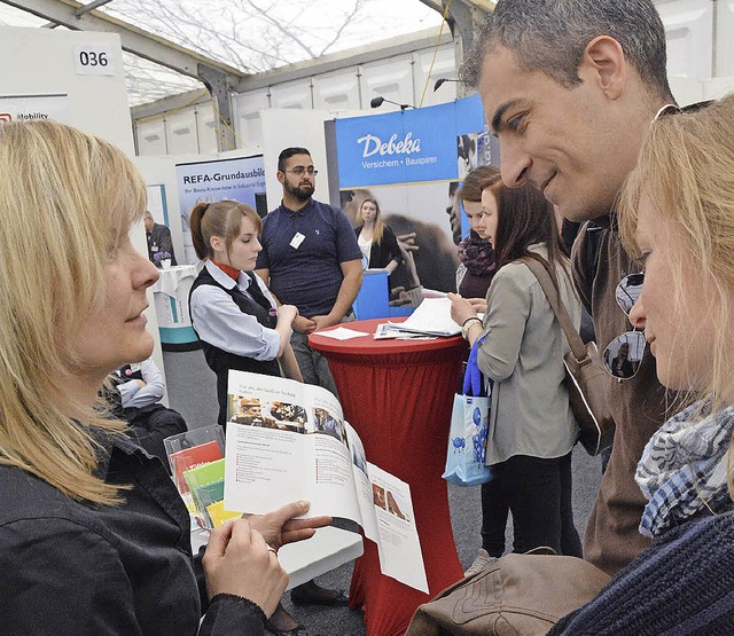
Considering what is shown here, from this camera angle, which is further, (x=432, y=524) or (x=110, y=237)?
(x=432, y=524)

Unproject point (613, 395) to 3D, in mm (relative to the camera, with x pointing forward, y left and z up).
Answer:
(1084, -423, -134)

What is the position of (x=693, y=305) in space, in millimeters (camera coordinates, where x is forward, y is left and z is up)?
(647, -335, 13)

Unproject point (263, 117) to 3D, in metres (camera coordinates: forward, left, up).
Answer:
(5.30, 0.87, 1.69)

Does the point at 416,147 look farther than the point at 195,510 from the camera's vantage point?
Yes

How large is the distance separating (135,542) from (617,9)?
1093 millimetres

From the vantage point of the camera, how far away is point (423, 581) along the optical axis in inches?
47.8

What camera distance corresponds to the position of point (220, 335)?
2666 mm

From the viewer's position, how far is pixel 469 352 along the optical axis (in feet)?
7.52

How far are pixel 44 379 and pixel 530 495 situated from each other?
1.77m

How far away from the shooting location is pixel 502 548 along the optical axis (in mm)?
2551

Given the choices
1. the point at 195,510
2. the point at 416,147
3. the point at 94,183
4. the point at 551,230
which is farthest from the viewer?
the point at 416,147

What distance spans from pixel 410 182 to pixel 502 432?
11.0ft

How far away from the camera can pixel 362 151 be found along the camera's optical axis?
5.29 meters

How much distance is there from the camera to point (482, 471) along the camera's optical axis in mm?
2141

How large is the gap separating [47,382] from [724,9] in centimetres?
574

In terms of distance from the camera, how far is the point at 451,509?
319 cm

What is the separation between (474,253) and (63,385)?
2260 millimetres

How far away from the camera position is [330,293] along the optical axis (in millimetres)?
3816

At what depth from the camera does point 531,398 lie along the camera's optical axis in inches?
81.8

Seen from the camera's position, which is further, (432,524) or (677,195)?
(432,524)

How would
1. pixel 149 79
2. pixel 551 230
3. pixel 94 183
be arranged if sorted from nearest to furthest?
1. pixel 94 183
2. pixel 551 230
3. pixel 149 79

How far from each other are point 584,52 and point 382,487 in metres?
0.92
